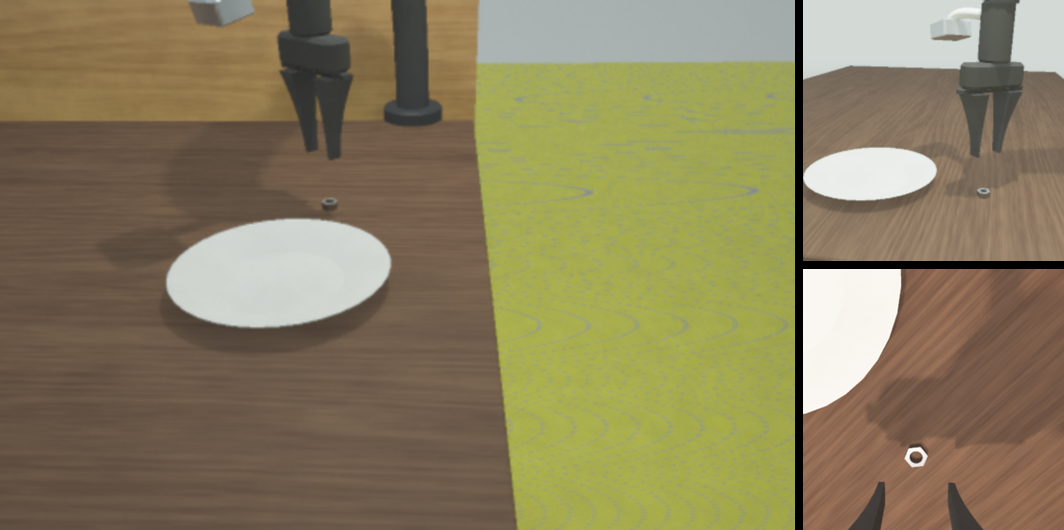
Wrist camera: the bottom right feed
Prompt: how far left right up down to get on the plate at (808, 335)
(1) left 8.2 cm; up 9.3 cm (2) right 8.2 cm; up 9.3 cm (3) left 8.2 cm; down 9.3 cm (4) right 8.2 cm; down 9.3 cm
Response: 1

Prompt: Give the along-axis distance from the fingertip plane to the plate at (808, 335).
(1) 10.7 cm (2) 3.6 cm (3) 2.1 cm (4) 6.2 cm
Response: 4

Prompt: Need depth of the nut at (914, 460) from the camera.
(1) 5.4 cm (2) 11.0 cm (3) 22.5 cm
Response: 3

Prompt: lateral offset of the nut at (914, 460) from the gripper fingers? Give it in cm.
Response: left 0.2 cm

